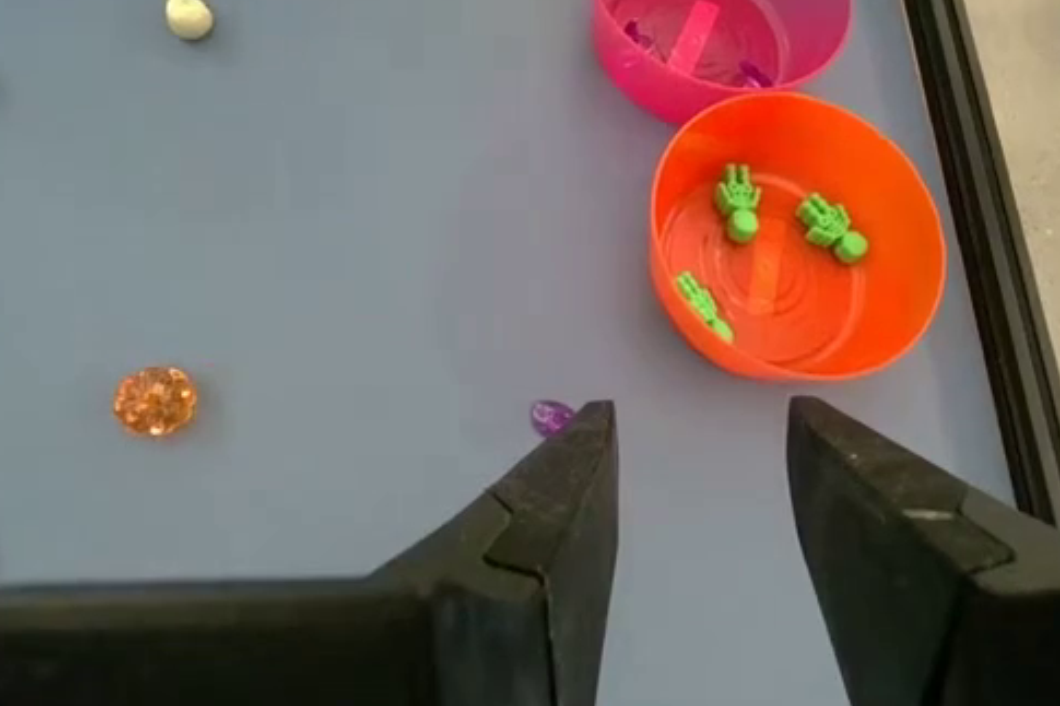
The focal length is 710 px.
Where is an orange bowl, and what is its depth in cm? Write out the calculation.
Pixel: (825, 320)
Opposite edges: (652, 236), (943, 236)
Span in pixels = 943 − 652 = 291 px
Actual span ≈ 11.5 cm
Distance from the camera = focal length × actual span / span in pixels = 710 × 11.5 / 291 = 28.1 cm
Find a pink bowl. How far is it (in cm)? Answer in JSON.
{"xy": [724, 3], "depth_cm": 34.7}
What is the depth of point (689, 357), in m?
0.287
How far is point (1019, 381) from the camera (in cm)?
30.4
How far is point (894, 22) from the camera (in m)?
0.371
